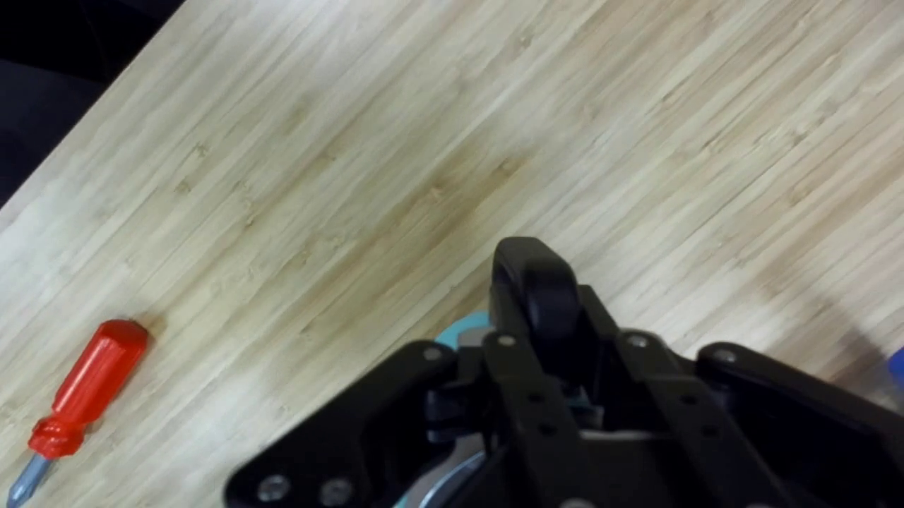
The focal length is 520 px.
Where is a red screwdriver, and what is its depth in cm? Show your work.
Location: (104, 364)
Edge pixels: (53, 403), (87, 425)
Apparent span = sqrt((87 - 53)**2 + (425 - 403)**2) = 40 px
Physical span ~ 2.0 cm
Depth = focal length * physical span / apparent span = 520 * 2.0 / 40 = 26.0 cm
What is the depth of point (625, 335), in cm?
13.2
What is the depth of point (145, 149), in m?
0.265
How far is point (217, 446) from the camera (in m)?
0.294
